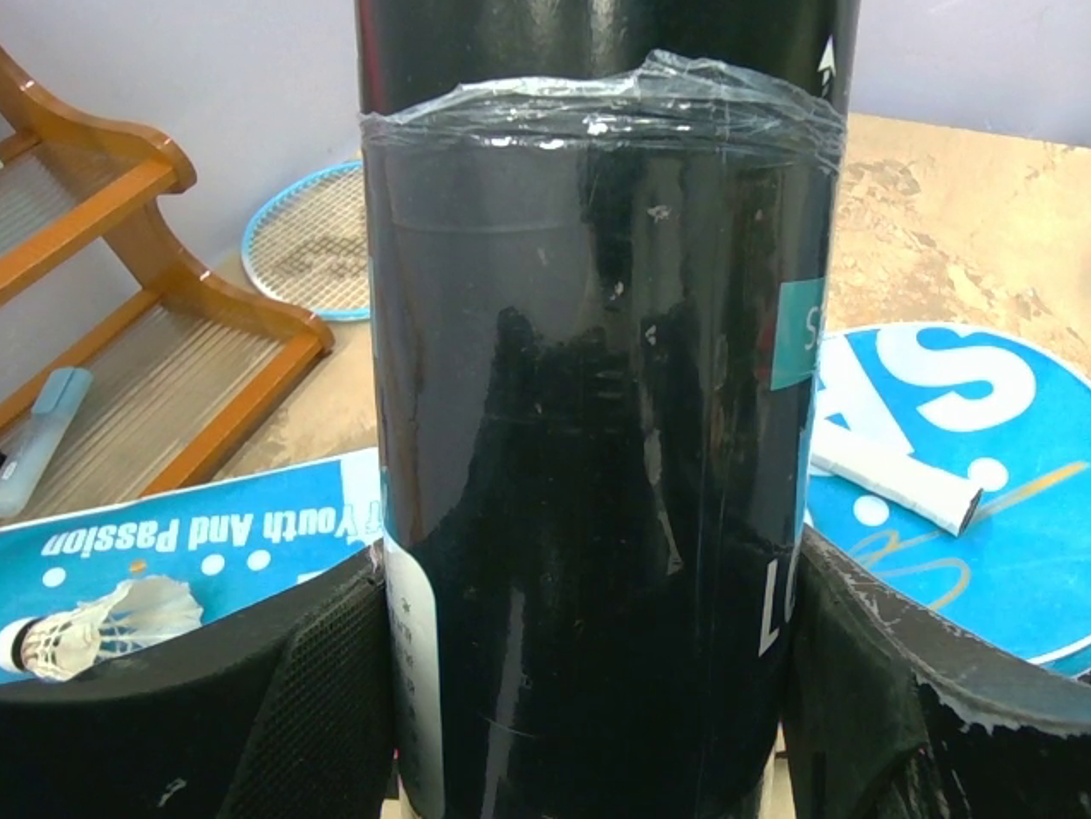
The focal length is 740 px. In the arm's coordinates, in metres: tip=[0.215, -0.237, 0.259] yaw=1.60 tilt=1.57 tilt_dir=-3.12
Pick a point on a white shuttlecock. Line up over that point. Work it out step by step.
White shuttlecock: at (53, 646)
Where the gripper would land: (614, 539)
Offset right in the picture ≈ -0.293 m
Offset up in the picture ≈ 0.069 m (as if seen from straight overhead; perspective puts the point's pixel below the landing spot)
Picture right, in the arm's axes = (cos(yaw), sin(yaw)) = (cos(1.60), sin(1.60)) = (-0.029, 1.000)
Picture up, in the arm's axes = (-sin(yaw), cos(yaw)) = (-1.000, -0.029)
Move = offset right · picture right + offset up · picture up = -0.293 · (-0.029, 1.000) + 0.069 · (-1.000, -0.029) = (-0.061, -0.295) m
Target = tip + move = (0.215, -0.237) + (-0.061, -0.295) = (0.154, -0.532) m
Length of the move = √((-0.061)² + (-0.295)²) = 0.301 m
Lined up before moving (within 0.02 m)? 0.301 ≥ 0.02, so no
